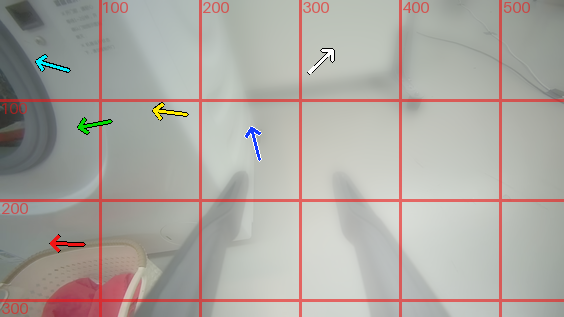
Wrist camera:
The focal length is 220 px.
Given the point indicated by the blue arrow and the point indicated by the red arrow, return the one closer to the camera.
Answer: the point indicated by the red arrow
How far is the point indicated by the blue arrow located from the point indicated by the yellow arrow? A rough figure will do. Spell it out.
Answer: eighteen inches
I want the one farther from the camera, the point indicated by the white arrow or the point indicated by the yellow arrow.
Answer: the point indicated by the white arrow
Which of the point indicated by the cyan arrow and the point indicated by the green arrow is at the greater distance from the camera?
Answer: the point indicated by the green arrow
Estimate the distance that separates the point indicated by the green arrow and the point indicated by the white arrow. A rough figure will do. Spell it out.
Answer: twenty-eight inches
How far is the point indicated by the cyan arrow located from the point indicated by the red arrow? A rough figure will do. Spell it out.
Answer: fifteen inches
